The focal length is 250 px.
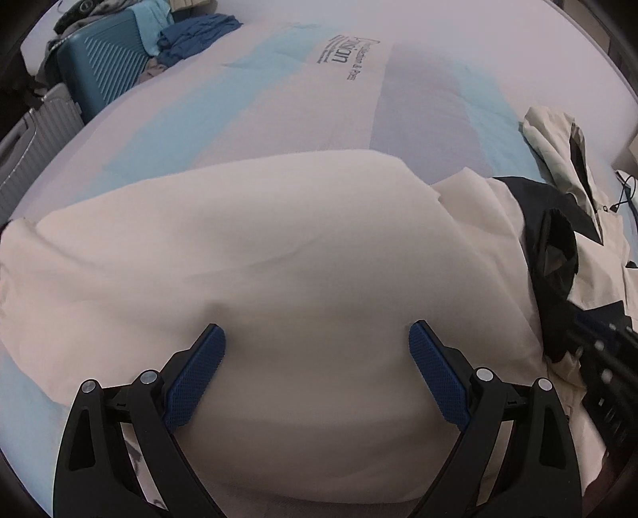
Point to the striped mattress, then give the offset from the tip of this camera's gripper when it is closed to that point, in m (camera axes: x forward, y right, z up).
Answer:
[278,99], offset (0.114, -0.046, 0.229)

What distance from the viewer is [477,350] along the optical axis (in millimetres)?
98

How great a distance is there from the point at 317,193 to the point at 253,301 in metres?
0.063

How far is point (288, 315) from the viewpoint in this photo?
4.28 inches

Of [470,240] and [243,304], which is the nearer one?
[243,304]

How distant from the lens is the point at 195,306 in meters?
0.107

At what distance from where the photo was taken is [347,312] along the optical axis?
0.108 meters

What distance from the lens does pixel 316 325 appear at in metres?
0.107

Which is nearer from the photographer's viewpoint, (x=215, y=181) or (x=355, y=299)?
(x=355, y=299)

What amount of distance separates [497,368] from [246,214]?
15.8 centimetres

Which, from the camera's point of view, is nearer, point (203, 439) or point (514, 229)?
point (203, 439)

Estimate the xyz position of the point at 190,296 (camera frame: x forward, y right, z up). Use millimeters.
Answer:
(108, -62, -17)

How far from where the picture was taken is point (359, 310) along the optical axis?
10.8 centimetres

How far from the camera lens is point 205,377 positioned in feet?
0.281

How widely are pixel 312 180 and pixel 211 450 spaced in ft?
0.476

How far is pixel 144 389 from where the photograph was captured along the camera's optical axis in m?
0.057

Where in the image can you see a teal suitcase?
[99, 71]

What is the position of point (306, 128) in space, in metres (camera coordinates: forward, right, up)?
(0.212, -0.011, 0.130)
